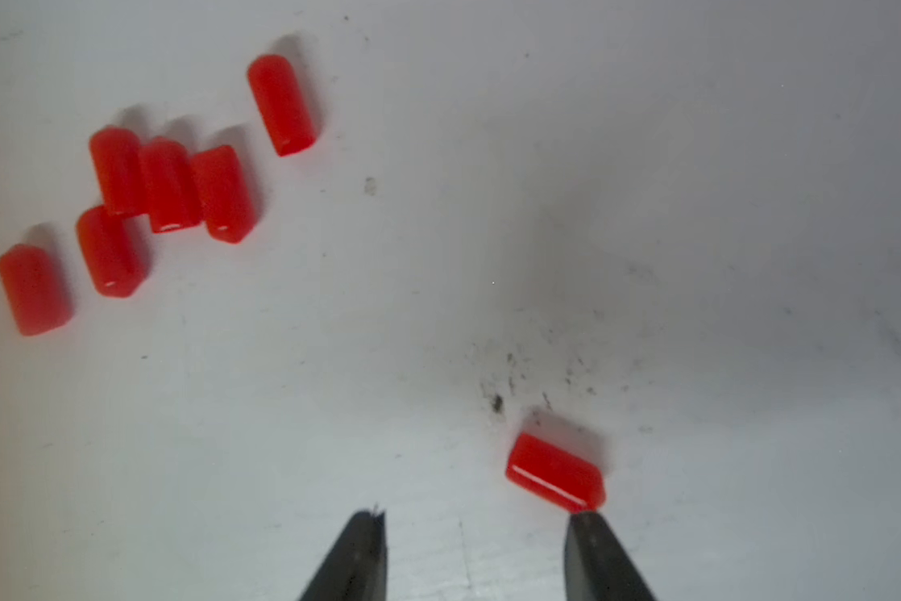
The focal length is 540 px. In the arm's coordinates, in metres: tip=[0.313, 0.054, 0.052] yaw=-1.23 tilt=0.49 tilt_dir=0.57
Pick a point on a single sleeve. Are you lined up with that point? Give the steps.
Single sleeve: at (557, 473)
Going straight down, the gripper lands at: (489, 440)
Error right in the image ≈ 0.017 m
Error up in the image ≈ -0.004 m
Image right, in the arm's axes = (cos(yaw), sin(yaw)) = (cos(-1.23), sin(-1.23)) = (0.334, -0.942)
Image up, in the arm's axes = (-sin(yaw), cos(yaw)) = (0.942, 0.334)
Move = error right × image right + error up × image up = 0.017 × (0.334, -0.942) + (-0.004) × (0.942, 0.334) = (0.002, -0.017) m
New position = tip + move = (0.313, 0.054) + (0.002, -0.017) = (0.315, 0.037) m
Distance to move = √(0.002² + (-0.017)²) = 0.017 m
Lined up (within 0.02 m)? 0.017 < 0.02, so yes
